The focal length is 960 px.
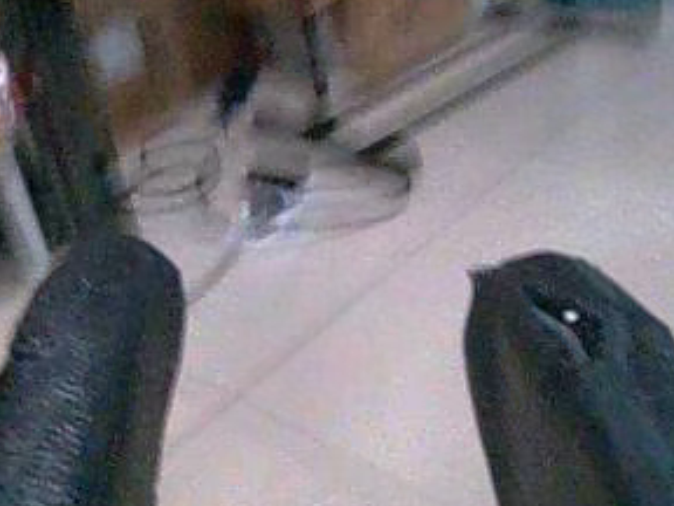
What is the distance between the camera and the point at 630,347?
3.01 inches

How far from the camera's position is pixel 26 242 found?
136.8 centimetres

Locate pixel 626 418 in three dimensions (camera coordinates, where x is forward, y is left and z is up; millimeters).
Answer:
(71, -21, -12)

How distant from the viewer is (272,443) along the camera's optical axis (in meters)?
1.053

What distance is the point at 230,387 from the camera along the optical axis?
1.135 m

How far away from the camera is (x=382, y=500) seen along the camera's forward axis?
3.208ft

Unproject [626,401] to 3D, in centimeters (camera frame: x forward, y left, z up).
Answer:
(7.2, -2.1, -1.1)

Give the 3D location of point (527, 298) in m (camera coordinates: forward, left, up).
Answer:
(0.087, -0.017, -0.004)

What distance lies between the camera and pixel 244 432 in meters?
1.074

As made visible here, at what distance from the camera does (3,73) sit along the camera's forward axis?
1.230m

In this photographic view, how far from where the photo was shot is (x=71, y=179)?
1310 millimetres

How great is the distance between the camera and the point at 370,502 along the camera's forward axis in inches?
38.45
